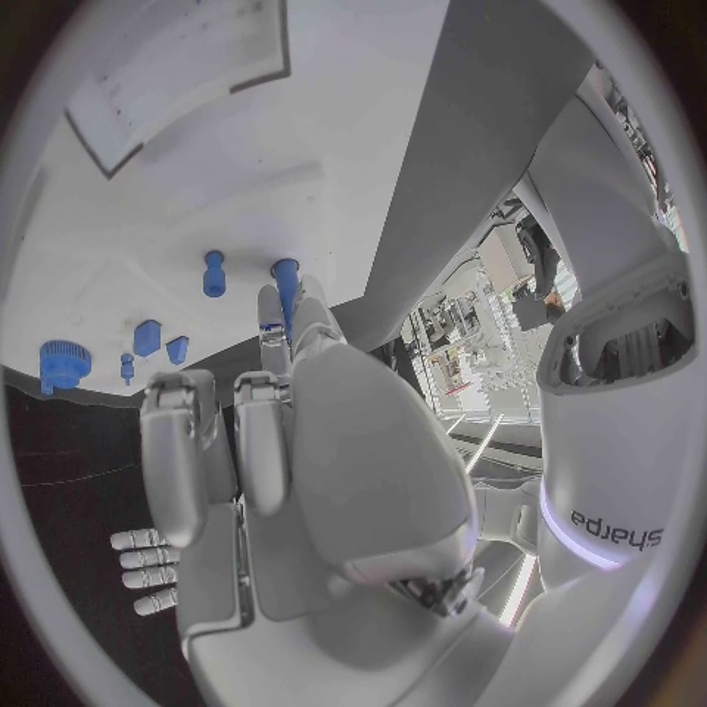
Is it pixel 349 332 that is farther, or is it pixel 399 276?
pixel 349 332

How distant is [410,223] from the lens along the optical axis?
0.154m

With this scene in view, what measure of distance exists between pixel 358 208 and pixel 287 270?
2.27 inches

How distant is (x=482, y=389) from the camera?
3.174 metres

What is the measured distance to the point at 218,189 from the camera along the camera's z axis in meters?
0.067

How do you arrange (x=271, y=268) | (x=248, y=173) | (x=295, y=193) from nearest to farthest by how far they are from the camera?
(x=248, y=173)
(x=295, y=193)
(x=271, y=268)

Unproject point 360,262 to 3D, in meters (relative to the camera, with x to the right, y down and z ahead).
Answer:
(0.012, -0.069, 0.181)

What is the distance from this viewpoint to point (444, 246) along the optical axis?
0.220 m

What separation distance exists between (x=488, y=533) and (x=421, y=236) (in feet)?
1.460

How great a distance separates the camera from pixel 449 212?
0.158 metres

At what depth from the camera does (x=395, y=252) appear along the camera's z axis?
0.190m

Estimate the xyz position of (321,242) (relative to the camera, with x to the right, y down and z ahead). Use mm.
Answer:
(-19, -64, 134)

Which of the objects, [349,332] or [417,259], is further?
[349,332]

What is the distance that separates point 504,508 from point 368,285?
425 mm

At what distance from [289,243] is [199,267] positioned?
59 millimetres

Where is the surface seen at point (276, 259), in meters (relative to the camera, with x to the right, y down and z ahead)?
(-0.050, -0.052, 0.128)

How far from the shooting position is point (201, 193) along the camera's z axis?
0.064m

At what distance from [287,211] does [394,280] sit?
0.588 ft

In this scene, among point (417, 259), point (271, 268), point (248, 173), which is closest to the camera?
point (248, 173)

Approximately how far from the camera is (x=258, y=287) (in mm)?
146

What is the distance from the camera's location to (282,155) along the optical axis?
0.069 m
